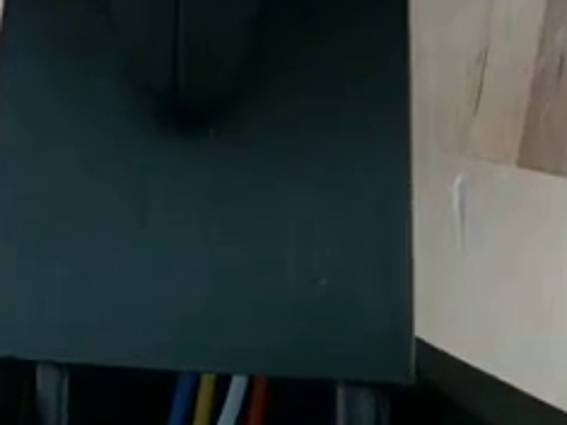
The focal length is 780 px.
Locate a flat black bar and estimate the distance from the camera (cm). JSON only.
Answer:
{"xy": [191, 230], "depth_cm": 8.8}

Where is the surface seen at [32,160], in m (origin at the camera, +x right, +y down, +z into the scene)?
(-0.030, -0.006, 0.089)

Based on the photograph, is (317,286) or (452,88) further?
(452,88)

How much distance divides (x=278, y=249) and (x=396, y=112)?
2.2cm

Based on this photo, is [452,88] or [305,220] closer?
[305,220]

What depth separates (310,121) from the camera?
93 millimetres

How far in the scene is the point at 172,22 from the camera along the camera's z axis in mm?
87

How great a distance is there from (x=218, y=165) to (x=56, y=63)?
2.4 centimetres

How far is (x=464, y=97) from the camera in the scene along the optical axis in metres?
0.144

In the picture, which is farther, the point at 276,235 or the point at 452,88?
the point at 452,88

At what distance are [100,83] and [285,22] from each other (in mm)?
24

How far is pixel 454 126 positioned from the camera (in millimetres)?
142

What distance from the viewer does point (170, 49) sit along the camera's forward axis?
0.088 metres

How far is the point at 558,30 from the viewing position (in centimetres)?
14.8

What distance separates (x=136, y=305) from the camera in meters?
0.084

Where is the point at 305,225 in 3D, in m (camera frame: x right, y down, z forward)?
(0.002, 0.002, 0.089)

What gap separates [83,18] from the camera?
0.316ft
